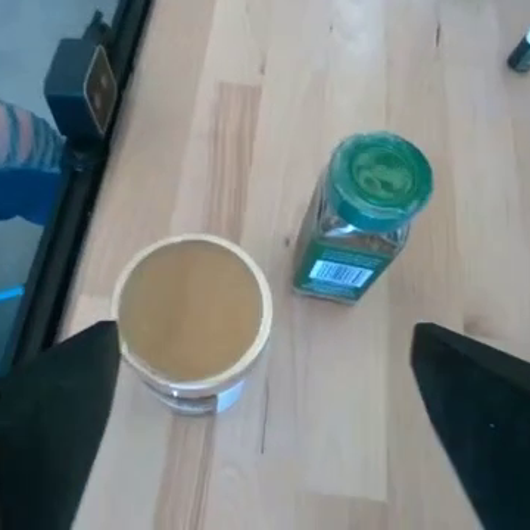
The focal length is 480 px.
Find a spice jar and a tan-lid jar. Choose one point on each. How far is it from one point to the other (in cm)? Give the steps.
Spice jar: pixel (361, 218), depth: about 19.9 cm
Tan-lid jar: pixel (193, 320), depth: about 17.2 cm
Gap across the image: about 7.8 cm
Depth gap = 19.9 - 17.2 = 2.7 cm
Total distance = sqrt(gap across the image^2 + depth gap^2) = sqrt(7.8^2 + 2.7^2) = 8.3 cm
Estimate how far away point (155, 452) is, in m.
0.254
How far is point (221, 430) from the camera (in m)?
0.259
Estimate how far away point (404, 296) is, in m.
0.294
